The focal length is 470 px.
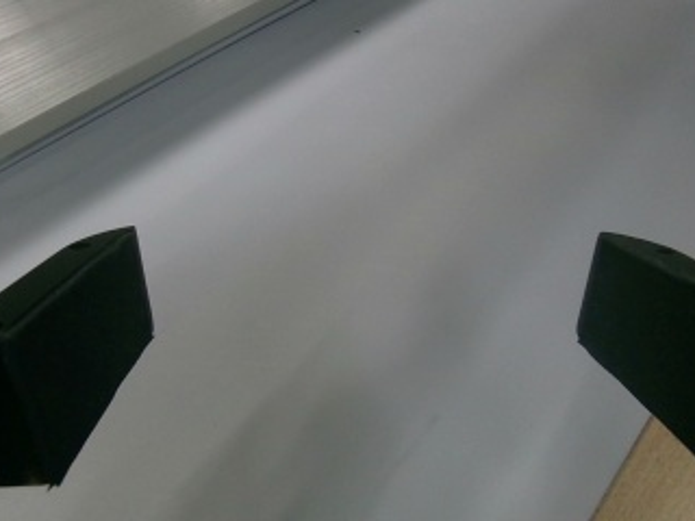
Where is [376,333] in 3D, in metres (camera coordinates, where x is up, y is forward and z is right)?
(-0.024, 0.154, 0.009)

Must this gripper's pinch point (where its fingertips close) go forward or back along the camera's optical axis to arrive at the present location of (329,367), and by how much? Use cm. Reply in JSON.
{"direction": "forward", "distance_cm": 3.5}

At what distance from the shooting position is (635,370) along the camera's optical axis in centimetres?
8.0

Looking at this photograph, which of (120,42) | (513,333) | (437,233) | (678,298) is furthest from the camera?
(120,42)

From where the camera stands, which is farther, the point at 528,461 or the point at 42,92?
the point at 42,92

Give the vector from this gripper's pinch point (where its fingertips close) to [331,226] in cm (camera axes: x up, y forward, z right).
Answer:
(1.5, 6.7, -1.3)

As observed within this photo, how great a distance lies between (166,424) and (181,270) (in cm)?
5.5

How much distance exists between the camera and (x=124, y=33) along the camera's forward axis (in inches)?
8.86

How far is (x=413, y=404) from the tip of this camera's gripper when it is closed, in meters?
0.052

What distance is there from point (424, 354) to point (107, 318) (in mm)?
97

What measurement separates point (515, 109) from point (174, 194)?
6.16 inches

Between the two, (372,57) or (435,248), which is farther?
(372,57)

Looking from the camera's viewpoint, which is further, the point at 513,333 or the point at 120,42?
the point at 120,42

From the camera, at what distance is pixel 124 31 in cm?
22.6

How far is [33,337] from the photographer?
0.215ft

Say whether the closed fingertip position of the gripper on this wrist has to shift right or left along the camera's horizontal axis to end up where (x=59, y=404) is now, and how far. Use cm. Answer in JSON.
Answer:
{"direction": "left", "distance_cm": 5.0}

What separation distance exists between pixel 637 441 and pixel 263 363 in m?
0.111

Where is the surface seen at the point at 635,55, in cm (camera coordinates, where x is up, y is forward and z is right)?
(10.6, 24.6, 14.8)

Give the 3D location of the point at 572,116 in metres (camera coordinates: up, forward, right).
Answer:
(0.066, 0.218, 0.103)

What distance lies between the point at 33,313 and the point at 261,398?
0.276 feet

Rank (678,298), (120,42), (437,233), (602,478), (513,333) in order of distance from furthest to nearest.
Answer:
1. (120,42)
2. (437,233)
3. (513,333)
4. (602,478)
5. (678,298)

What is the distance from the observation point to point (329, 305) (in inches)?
6.29

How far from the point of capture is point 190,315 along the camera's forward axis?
15.6cm

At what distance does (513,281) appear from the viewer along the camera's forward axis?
16.7cm

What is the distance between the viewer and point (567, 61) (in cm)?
24.2

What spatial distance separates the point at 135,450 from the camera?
5.16 inches

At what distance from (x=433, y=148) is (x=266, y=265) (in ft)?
0.296
